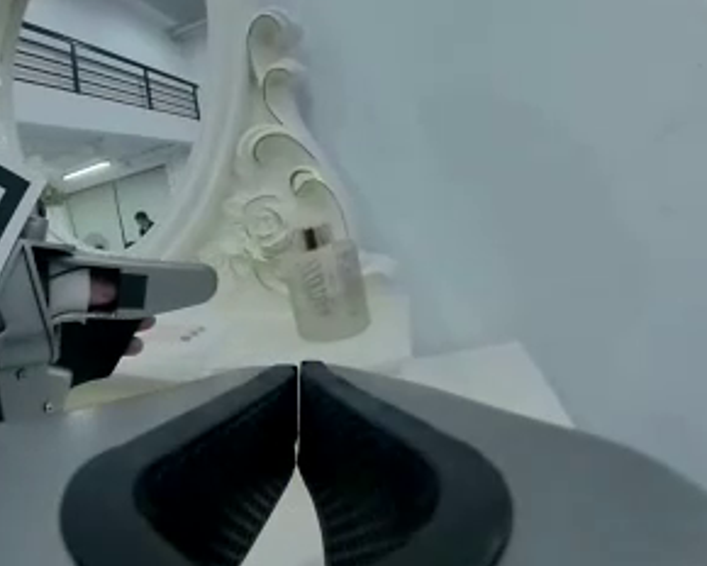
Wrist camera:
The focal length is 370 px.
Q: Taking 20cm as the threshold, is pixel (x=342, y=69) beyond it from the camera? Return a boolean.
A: true
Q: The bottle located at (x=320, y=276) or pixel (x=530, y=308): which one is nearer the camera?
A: The bottle located at (x=320, y=276) is closer.
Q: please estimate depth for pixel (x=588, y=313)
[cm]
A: Roughly 43.5cm from the viewpoint.
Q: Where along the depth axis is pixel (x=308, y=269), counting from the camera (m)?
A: Estimated at 0.308m.
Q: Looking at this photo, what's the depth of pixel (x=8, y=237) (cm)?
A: Approximately 11.6cm.
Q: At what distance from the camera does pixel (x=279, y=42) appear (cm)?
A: It's about 32.1cm away.
